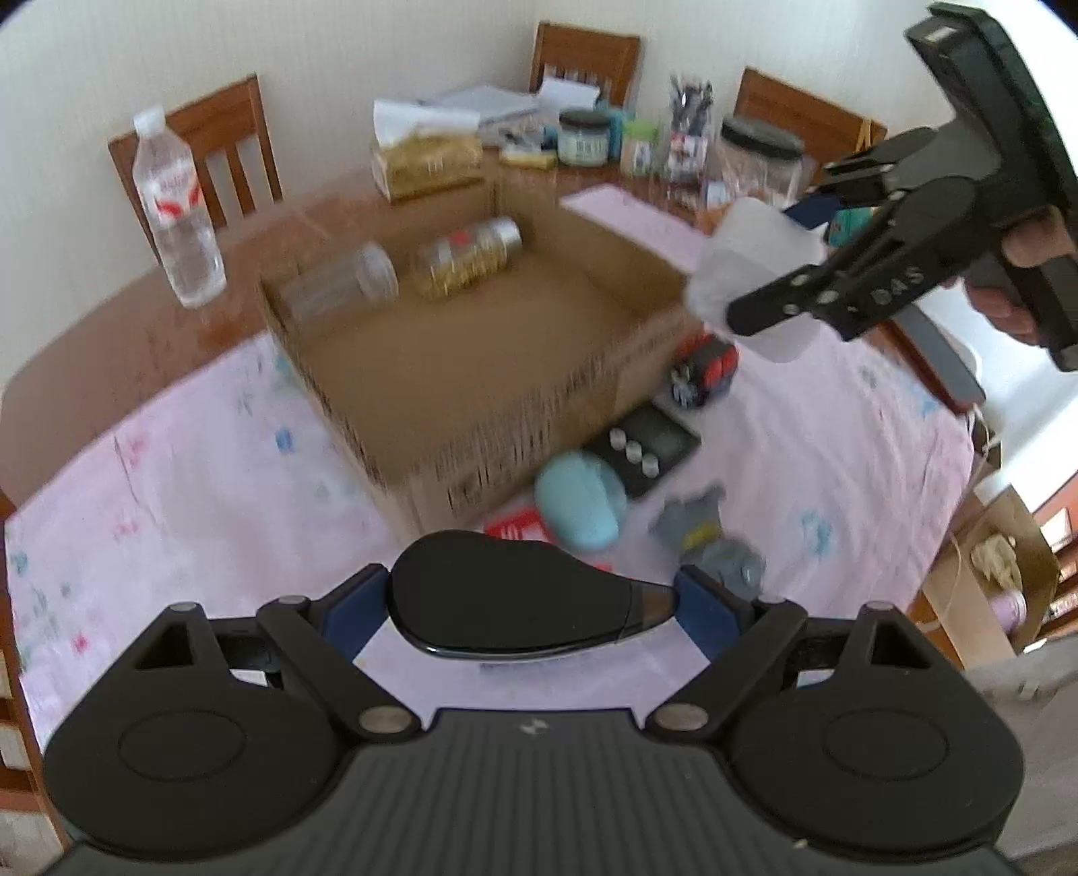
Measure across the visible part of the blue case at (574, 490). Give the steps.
Physical size ≈ 6.1 cm
Edge pixels: (552, 459), (612, 544)
Size in the image = √((612 − 552)² + (544 − 459)²) = 104 px
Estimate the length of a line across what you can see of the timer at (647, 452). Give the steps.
Physical size ≈ 4.9 cm
Edge pixels: (618, 419), (666, 474)
Size in the image = √((666 − 618)² + (474 − 419)²) = 73 px
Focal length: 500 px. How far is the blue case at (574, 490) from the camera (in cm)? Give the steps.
Depth = focal length × physical size ÷ size in the image = 500 × 6.1 ÷ 104 = 29.3 cm
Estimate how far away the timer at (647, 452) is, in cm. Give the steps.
Depth = focal length × physical size ÷ size in the image = 500 × 4.9 ÷ 73 = 33.6 cm
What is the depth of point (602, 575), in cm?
13.7
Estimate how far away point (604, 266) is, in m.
0.39
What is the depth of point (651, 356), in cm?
30.6
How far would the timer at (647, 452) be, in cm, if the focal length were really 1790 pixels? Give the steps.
Depth = focal length × physical size ÷ size in the image = 1790 × 4.9 ÷ 73 = 120.2 cm
